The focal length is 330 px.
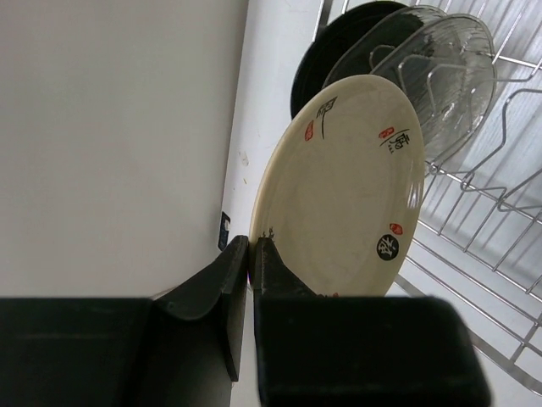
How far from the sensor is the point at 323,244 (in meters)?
0.184

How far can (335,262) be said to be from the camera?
19.4cm

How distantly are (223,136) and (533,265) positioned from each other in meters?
0.515

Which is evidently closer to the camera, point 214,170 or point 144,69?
point 144,69

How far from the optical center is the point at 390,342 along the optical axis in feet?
0.103

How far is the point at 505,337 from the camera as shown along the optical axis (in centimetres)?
34.5

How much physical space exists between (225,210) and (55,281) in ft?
1.134

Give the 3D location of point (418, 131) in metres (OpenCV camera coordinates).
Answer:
(0.088, -0.043, 0.189)

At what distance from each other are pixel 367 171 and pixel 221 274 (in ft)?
0.394

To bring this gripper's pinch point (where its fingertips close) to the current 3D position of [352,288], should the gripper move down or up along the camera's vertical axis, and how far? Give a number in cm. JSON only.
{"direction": "down", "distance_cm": 3.4}

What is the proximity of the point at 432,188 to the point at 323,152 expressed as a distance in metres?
0.263

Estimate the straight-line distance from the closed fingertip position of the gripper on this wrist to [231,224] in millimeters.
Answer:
588

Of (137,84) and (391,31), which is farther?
(137,84)

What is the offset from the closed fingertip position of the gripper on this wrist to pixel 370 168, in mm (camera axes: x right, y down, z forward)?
(65, -38, 37)

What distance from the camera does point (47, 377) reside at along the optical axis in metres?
0.030

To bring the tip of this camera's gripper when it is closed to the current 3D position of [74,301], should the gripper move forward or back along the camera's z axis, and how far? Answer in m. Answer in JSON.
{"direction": "back", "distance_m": 0.115}

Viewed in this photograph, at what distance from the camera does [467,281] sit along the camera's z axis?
362mm

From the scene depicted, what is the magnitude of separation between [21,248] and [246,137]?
0.408m

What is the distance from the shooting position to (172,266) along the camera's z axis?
0.749 metres

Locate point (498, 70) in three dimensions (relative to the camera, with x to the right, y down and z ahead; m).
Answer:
(0.210, -0.122, 0.295)

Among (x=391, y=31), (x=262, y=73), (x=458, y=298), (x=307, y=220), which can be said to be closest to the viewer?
(x=307, y=220)

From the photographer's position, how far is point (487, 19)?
29.3 centimetres

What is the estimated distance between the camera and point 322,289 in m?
0.193

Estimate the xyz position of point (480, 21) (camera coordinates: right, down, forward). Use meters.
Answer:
(0.177, -0.152, 0.270)

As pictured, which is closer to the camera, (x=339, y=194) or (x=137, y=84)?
(x=339, y=194)

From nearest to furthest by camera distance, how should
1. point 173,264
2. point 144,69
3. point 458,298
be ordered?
point 458,298
point 144,69
point 173,264

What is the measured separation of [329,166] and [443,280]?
298mm
